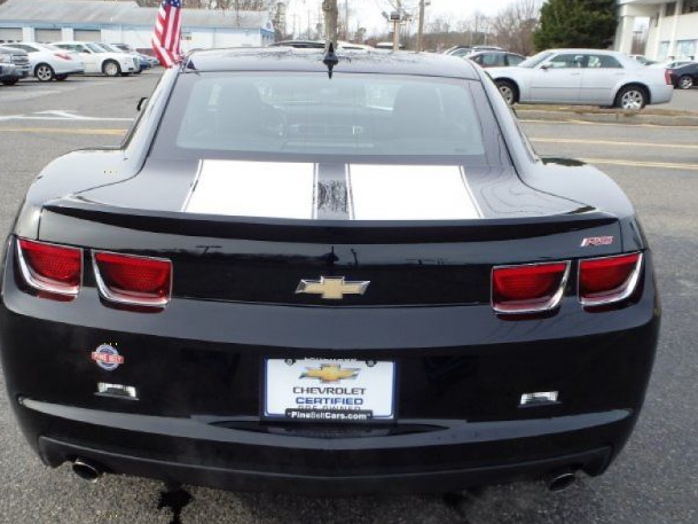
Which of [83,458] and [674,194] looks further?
[674,194]

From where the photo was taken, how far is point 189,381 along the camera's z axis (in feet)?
6.14

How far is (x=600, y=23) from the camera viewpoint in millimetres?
51102

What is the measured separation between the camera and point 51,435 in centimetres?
199

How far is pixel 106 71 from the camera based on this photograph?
34.0 meters

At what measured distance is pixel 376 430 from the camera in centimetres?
189

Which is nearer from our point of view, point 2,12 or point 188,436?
point 188,436

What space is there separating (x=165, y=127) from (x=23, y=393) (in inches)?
41.9

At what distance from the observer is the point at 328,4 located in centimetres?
2268

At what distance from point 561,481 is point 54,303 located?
1523mm

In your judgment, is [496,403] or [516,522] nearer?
[496,403]

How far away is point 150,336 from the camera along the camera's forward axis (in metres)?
1.85

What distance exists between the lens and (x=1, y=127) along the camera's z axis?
12.4 meters

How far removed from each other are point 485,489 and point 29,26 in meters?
71.4

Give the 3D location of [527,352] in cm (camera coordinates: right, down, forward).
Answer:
(47, 24, 190)

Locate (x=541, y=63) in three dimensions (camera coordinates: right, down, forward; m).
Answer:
(4.78, -4.92, 18.03)

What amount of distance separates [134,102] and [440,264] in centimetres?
1791

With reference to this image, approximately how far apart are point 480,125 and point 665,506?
1.51 m

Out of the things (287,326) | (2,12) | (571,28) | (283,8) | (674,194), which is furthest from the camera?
(2,12)

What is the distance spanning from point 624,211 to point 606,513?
41.5 inches

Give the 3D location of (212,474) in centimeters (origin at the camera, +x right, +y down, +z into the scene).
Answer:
(-37, 57, 190)

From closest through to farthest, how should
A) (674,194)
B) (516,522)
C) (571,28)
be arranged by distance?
1. (516,522)
2. (674,194)
3. (571,28)

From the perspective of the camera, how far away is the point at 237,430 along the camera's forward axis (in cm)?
188
